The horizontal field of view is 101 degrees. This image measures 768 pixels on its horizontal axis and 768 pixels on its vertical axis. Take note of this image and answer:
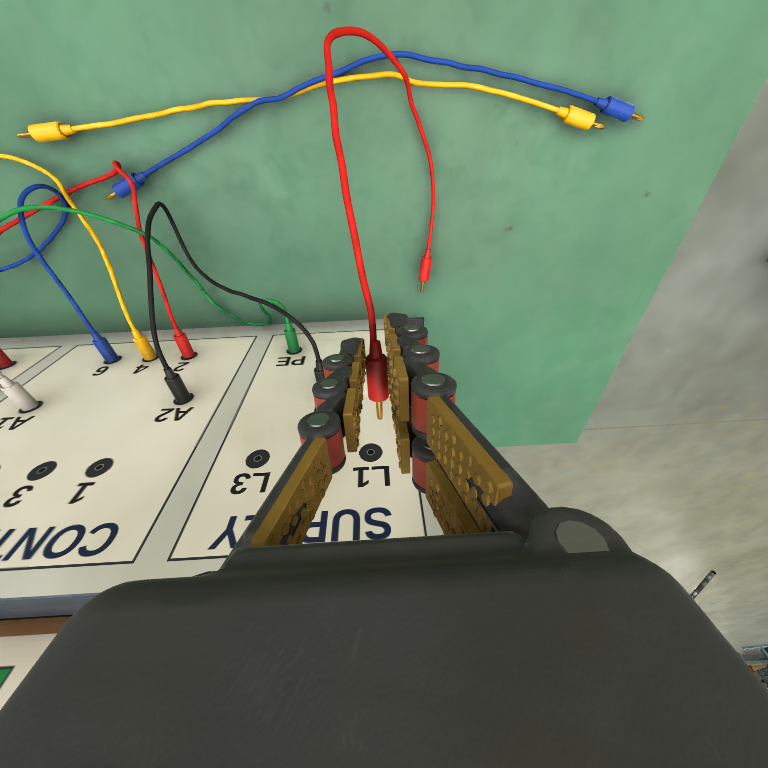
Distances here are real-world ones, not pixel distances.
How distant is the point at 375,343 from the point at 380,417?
5.0cm

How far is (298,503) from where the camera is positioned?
0.084 metres

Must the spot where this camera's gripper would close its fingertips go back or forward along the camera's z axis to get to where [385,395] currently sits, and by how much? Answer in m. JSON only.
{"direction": "forward", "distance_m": 0.022}

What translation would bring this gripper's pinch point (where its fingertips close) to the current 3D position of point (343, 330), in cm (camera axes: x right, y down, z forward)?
(-4.8, -6.0, 24.1)

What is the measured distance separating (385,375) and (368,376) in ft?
0.033

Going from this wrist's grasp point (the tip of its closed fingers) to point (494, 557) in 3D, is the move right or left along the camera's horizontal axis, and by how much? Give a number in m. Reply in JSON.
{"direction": "right", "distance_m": 0.022}

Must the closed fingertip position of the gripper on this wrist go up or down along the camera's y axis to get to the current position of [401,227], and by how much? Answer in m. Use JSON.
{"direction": "up", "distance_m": 0.169}

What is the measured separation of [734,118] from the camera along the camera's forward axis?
0.311 meters

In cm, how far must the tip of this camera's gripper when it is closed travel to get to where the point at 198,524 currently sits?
16.3

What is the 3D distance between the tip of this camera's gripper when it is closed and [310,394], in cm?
15.8

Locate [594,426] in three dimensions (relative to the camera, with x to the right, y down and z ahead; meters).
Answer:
(1.251, 0.253, 1.869)

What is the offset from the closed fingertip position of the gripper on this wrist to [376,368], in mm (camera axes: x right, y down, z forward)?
(0, 1, 12)

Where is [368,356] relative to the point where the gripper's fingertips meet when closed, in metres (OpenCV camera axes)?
(-0.005, -0.006, 0.016)

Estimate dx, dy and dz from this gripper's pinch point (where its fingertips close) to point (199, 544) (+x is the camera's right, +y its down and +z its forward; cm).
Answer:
(-11.2, 11.1, 3.0)

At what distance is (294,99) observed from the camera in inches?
11.40

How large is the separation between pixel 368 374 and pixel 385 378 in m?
0.010

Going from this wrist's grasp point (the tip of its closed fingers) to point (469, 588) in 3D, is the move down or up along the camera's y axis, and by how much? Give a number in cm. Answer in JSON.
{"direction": "down", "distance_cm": 3.8}

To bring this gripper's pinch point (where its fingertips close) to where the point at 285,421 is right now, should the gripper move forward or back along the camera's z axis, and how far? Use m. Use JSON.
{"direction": "forward", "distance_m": 0.113}

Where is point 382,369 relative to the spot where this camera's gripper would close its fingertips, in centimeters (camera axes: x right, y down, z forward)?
(0.3, 0.2, 1.3)

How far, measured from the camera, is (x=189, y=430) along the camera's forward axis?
0.277m
